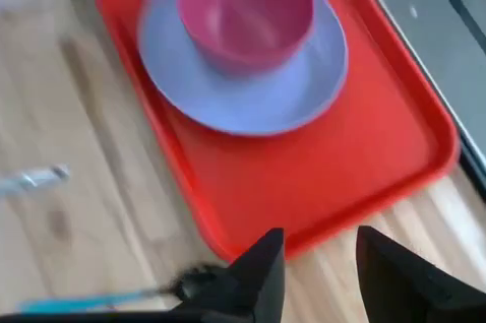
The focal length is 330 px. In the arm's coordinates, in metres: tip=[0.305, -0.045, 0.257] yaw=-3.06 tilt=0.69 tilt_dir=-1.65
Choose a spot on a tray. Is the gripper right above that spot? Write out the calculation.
Tray: at (303, 181)
Where the gripper would land: (264, 277)
Error right in the picture ≈ 0.044 m
Error up in the picture ≈ 0.112 m
Picture right, in the arm's axes = (cos(yaw), sin(yaw)) = (cos(-3.06), sin(-3.06)) = (-0.997, -0.082)
Picture up, in the arm's axes = (-sin(yaw), cos(yaw)) = (0.082, -0.997)
Move = error right × picture right + error up × picture up = 0.044 × (-0.997, -0.082) + 0.112 × (0.082, -0.997) = (-0.035, -0.115) m
New position = tip + move = (0.305, -0.045) + (-0.035, -0.115) = (0.270, -0.160) m
Distance to move = √((-0.035)² + (-0.115)²) = 0.120 m
Lined up (within 0.02 m)? 0.120 ≥ 0.02, so no
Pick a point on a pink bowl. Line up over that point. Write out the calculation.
Pink bowl: at (248, 34)
Where the gripper would land: (264, 277)
Error right in the picture ≈ -0.029 m
Error up in the picture ≈ 0.291 m
Picture right, in the arm's axes = (cos(yaw), sin(yaw)) = (cos(-3.06), sin(-3.06)) = (-0.997, -0.082)
Picture up, in the arm's axes = (-sin(yaw), cos(yaw)) = (0.082, -0.997)
Move = error right × picture right + error up × picture up = -0.029 × (-0.997, -0.082) + 0.291 × (0.082, -0.997) = (0.053, -0.288) m
New position = tip + move = (0.305, -0.045) + (0.053, -0.288) = (0.358, -0.333) m
Distance to move = √(0.053² + (-0.288)²) = 0.293 m
Lined up to begin with (within 0.02 m)? 0.293 ≥ 0.02, so no
